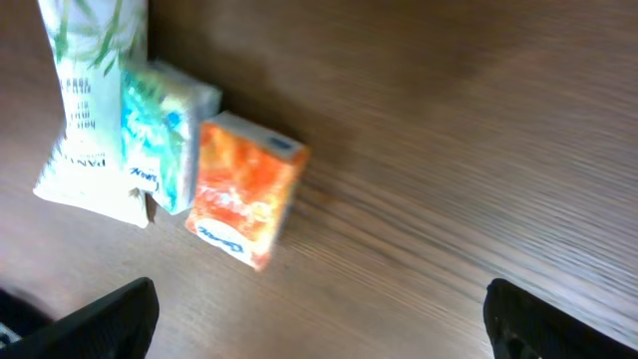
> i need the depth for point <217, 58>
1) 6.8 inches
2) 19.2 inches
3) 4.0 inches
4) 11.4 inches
1
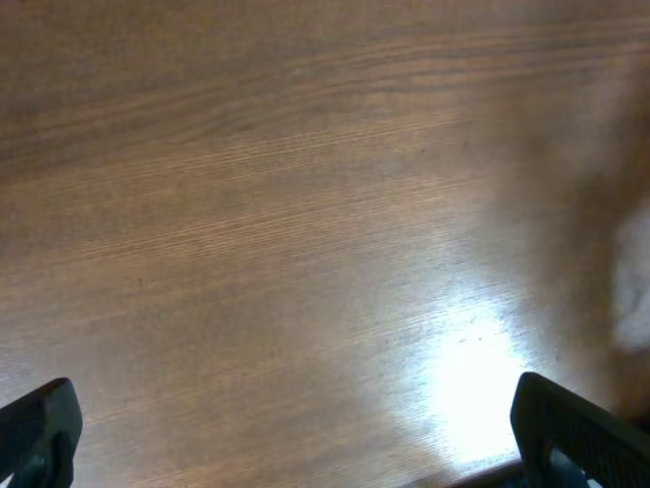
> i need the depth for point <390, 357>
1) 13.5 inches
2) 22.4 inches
1
